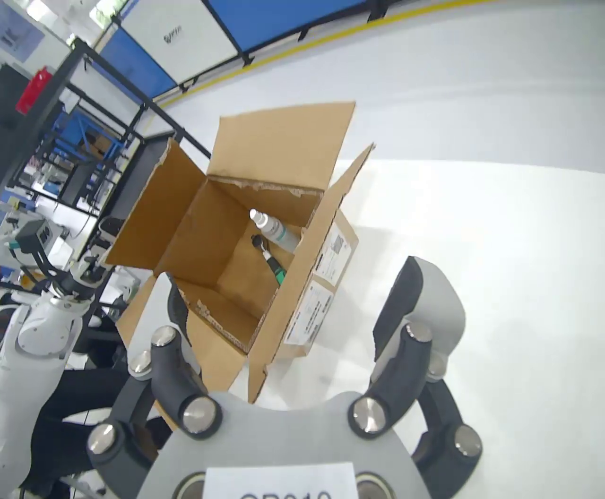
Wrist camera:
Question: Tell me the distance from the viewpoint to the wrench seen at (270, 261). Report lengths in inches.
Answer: Approximately 18.8 in.

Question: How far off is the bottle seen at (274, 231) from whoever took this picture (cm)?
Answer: Somewhere near 41.3 cm.

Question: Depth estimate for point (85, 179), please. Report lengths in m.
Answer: Looks like 1.289 m.

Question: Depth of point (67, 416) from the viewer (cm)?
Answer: 62.4 cm from the camera.

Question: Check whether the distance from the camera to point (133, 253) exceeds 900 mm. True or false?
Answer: False.

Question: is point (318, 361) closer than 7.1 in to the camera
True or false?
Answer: False.

